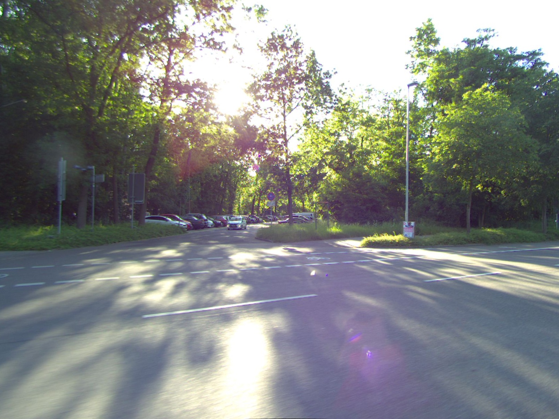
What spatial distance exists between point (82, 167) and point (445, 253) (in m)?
19.0

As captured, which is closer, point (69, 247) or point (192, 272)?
point (192, 272)

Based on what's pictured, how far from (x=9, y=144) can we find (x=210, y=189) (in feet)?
145

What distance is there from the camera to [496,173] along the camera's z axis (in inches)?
841

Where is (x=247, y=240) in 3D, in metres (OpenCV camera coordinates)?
(-1.86, 1.72, 19.89)

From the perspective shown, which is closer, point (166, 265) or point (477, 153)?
point (166, 265)

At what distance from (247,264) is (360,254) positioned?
4651 millimetres

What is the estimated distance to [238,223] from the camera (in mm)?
39782

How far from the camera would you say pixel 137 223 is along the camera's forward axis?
26661 millimetres

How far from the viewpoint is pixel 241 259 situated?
10.8 m

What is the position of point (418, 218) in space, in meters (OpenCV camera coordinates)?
(12.94, 0.79, 31.64)

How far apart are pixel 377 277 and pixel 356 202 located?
26.0 m

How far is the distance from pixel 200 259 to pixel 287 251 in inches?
156

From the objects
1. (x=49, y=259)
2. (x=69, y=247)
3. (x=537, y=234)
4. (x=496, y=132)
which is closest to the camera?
(x=49, y=259)

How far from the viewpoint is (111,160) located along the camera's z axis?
28.2 metres

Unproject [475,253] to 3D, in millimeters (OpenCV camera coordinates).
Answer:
(7443, 1619, 12839)

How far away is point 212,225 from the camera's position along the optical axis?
4340 cm

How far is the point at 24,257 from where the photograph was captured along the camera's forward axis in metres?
11.2

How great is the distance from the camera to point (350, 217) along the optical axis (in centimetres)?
3355

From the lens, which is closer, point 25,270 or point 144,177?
point 25,270

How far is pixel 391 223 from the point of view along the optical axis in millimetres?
27339

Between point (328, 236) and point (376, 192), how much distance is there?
1400cm

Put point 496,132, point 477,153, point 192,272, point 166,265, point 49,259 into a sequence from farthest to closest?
point 477,153 → point 496,132 → point 49,259 → point 166,265 → point 192,272
